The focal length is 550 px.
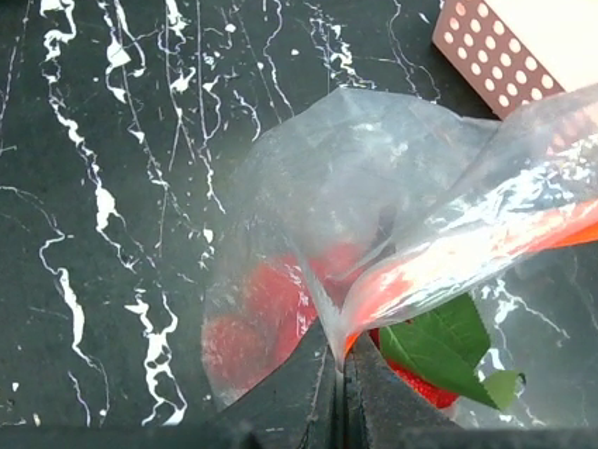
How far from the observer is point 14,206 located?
36.2cm

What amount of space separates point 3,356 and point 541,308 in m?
0.337

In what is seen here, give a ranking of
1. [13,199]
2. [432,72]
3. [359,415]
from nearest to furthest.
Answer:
[359,415] < [13,199] < [432,72]

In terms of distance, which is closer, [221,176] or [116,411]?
[116,411]

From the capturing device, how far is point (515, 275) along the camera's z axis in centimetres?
35.9

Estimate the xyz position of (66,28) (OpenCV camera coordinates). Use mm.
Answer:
(-158, -133, 400)

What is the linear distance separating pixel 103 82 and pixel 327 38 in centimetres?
15.7

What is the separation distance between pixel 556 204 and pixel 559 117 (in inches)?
1.22

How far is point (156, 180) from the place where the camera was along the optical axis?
37.0 centimetres

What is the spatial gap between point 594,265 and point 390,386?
0.328 meters

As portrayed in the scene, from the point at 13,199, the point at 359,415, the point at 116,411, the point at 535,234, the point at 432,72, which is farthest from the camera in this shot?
the point at 432,72

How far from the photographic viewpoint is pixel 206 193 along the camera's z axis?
369 mm

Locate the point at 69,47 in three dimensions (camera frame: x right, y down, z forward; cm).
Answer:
(-15.5, -12.0, 39.6)

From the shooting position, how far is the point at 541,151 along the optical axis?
0.468ft

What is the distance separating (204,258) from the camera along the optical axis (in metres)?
0.356

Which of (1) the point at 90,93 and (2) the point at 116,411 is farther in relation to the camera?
(1) the point at 90,93

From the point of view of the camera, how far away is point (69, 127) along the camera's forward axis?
0.379 metres

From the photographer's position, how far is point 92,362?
1.101 ft

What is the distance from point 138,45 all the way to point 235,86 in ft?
0.239

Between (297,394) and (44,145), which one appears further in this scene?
(44,145)

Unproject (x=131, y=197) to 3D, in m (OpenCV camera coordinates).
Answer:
(-0.107, -0.017, 0.366)

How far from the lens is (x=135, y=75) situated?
39.2cm

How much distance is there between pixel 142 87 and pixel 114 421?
217 millimetres
